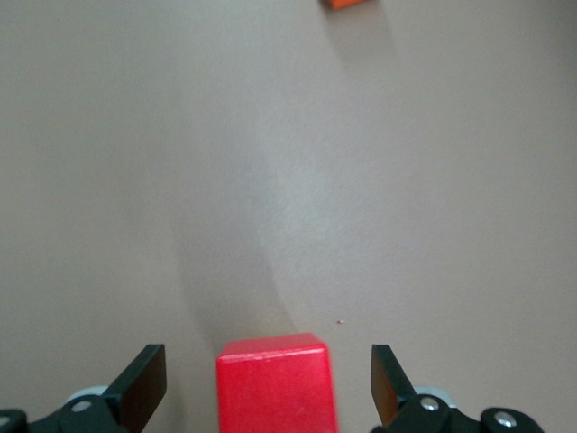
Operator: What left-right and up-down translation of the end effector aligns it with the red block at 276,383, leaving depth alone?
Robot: 0.1 inches right / 0.3 inches down
